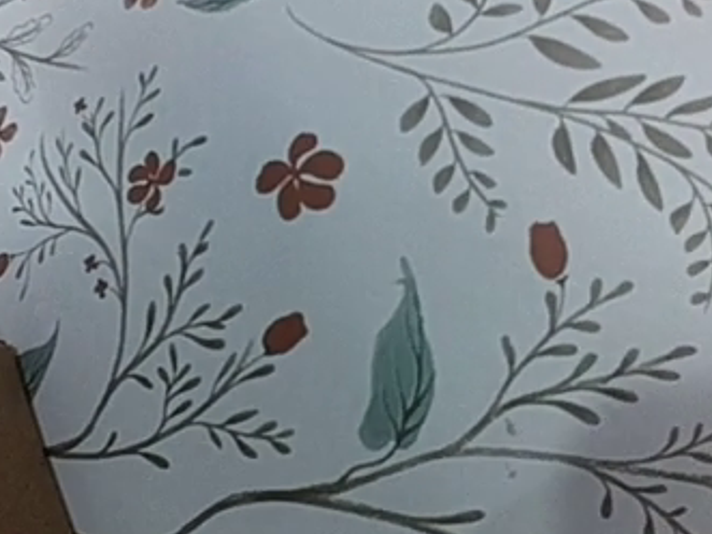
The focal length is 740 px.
the surface at <261, 80> observed depth: 0.144 meters.
nearest pick (the surface at <446, 356>, the surface at <104, 313>): The surface at <446, 356>.
the surface at <698, 44> compared to the surface at <9, 388>, nearer: The surface at <698, 44>.
camera range to the surface at <287, 528>: 0.126 meters.
point-to-point distance the surface at <698, 44>–the surface at <287, 528>: 0.112 meters.
viewer distance to the surface at <388, 201>: 0.129 meters.
